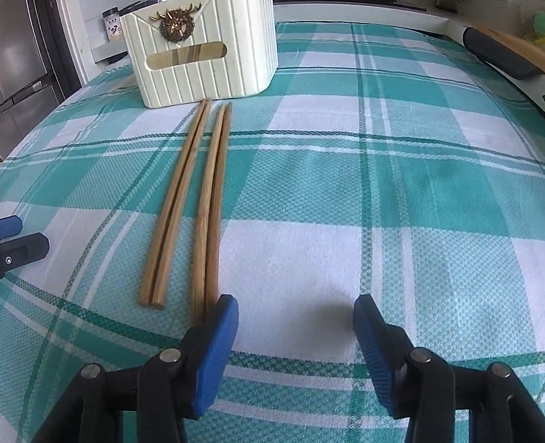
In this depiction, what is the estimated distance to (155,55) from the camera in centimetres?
24.9

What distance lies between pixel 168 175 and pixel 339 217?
0.432 ft

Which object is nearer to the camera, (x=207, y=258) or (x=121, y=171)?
(x=207, y=258)

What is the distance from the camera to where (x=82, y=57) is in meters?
0.619

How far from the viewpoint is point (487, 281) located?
0.116 meters

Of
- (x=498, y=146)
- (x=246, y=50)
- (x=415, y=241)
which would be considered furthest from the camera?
(x=246, y=50)

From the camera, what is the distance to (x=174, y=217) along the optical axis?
166mm

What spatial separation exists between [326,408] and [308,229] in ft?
0.305

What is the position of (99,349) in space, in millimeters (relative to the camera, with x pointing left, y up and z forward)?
(93, -66, 117)

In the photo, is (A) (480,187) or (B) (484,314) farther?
(A) (480,187)

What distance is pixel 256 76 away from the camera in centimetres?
26.9

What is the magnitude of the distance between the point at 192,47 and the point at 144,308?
24.8 centimetres

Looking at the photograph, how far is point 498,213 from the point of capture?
0.143 m

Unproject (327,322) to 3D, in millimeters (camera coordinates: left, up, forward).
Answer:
(-24, -45, 119)

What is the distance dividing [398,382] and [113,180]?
0.791 feet

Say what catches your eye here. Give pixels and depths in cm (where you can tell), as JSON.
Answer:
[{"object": "dark fridge", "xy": [1, 45]}, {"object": "cream ribbed utensil holder", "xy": [203, 50], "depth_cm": 24.3}, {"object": "green-and-white checked tablecloth", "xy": [437, 183], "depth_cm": 16.7}, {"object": "cutting board", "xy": [543, 54]}]

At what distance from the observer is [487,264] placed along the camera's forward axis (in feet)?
0.400

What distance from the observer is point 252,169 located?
0.645ft
